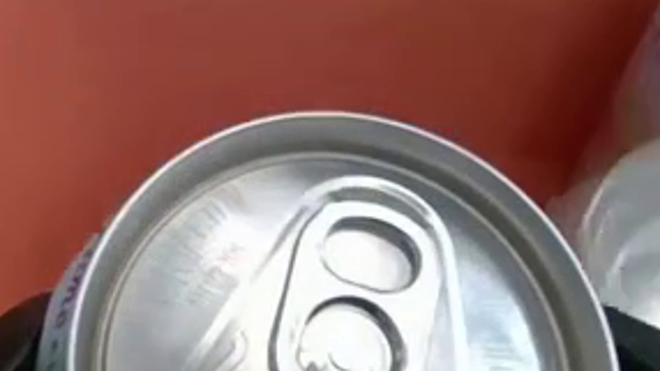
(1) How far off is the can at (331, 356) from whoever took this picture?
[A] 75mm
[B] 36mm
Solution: [A]
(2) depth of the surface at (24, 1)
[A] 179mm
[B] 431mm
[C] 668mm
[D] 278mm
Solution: [A]
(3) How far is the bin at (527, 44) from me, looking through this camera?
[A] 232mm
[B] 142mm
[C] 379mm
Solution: [A]
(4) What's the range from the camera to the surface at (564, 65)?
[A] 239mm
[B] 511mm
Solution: [A]
